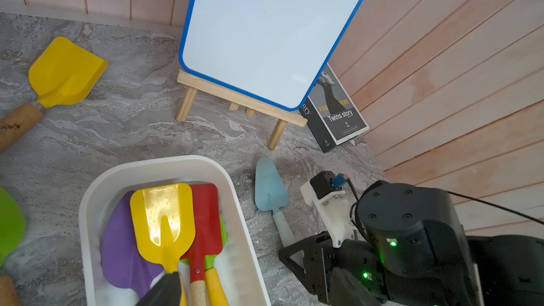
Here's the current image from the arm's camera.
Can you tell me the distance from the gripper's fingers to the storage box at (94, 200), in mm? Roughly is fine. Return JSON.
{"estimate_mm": 205}
